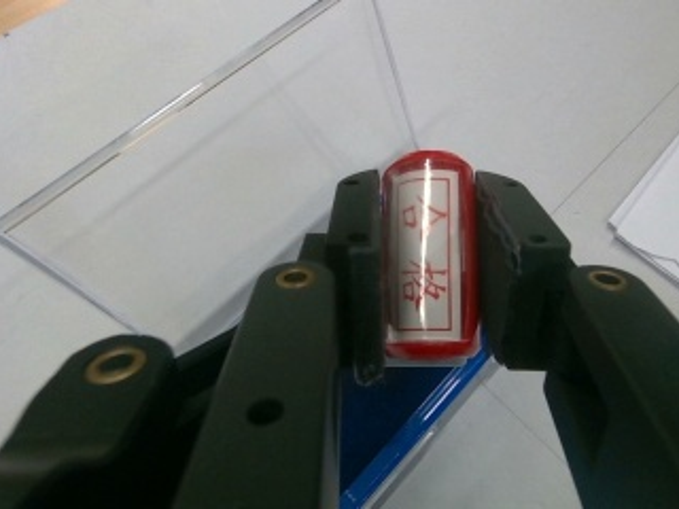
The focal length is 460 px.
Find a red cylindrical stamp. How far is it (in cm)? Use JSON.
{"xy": [427, 181], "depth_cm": 10.6}
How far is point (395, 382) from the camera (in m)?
0.178
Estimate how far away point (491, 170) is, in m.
0.234
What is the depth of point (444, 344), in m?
0.100
